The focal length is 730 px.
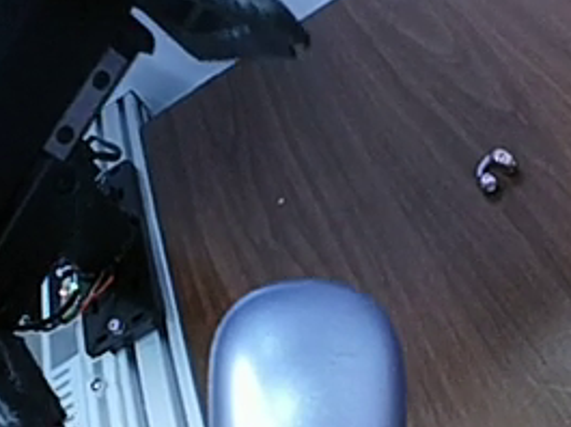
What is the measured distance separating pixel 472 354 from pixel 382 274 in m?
0.087

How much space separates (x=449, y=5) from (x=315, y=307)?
0.543 meters

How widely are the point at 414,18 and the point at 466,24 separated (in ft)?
0.176

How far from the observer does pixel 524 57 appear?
0.506m

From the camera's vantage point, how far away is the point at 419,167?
496 millimetres

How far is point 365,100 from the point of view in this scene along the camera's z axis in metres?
0.565

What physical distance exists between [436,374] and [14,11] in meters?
0.307

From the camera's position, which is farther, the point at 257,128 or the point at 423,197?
the point at 257,128

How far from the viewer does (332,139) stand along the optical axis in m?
0.557

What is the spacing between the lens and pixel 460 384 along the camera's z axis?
1.268 ft

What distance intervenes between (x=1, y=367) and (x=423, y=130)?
0.400m

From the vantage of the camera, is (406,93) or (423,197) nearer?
(423,197)

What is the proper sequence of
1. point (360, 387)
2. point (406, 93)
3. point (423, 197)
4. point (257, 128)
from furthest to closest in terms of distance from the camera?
point (257, 128)
point (406, 93)
point (423, 197)
point (360, 387)

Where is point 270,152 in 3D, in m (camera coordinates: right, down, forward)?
(-0.012, -0.049, 0.585)

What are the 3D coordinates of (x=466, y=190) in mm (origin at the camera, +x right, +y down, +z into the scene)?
(117, -14, 463)

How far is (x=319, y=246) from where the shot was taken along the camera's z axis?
1.635 feet

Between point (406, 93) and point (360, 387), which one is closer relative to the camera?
point (360, 387)

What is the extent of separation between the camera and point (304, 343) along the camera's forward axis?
0.089 metres

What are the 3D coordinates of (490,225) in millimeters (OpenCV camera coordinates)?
(125, 8, 438)

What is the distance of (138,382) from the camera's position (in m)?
0.504

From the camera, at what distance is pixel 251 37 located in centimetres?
15.7

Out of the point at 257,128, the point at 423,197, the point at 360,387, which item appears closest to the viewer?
the point at 360,387

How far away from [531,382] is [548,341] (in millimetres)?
25
